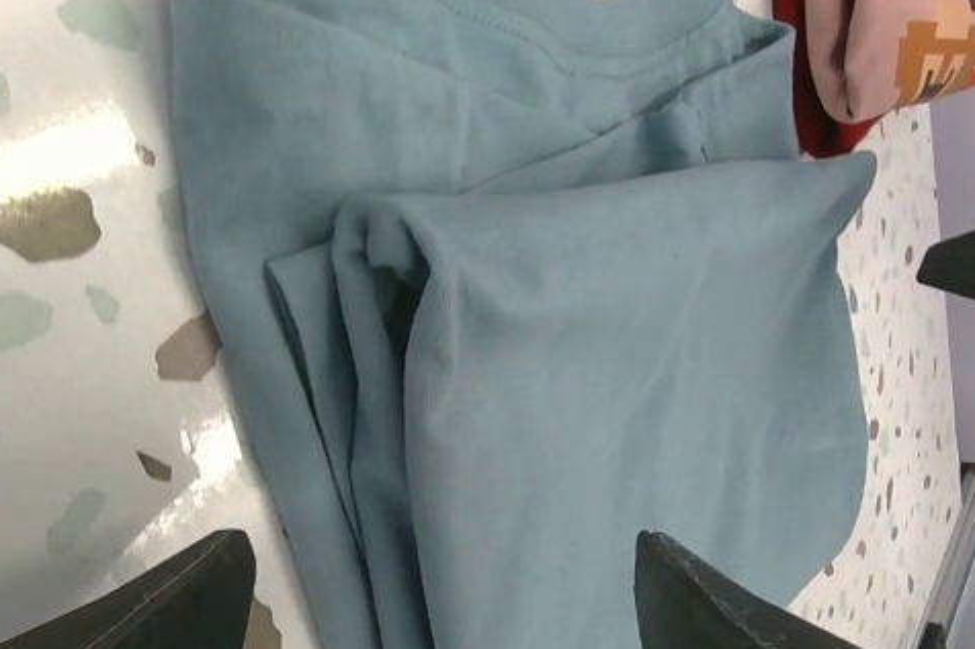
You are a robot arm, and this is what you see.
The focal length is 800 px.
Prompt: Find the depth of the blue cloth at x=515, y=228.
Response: about 19.1 cm

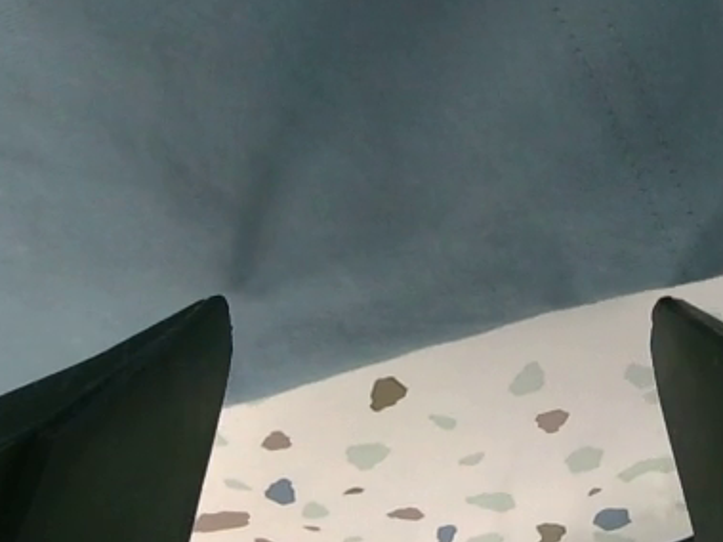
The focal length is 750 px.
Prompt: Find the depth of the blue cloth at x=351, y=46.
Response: about 12.0 cm

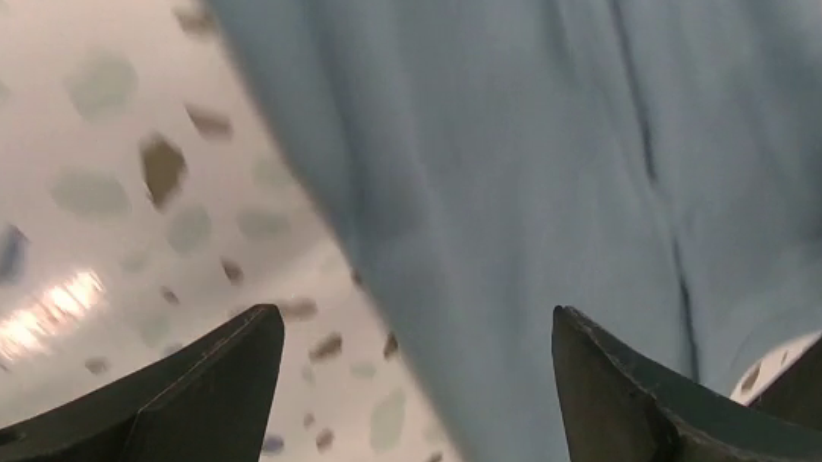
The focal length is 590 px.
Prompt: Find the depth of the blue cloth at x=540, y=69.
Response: about 22.1 cm

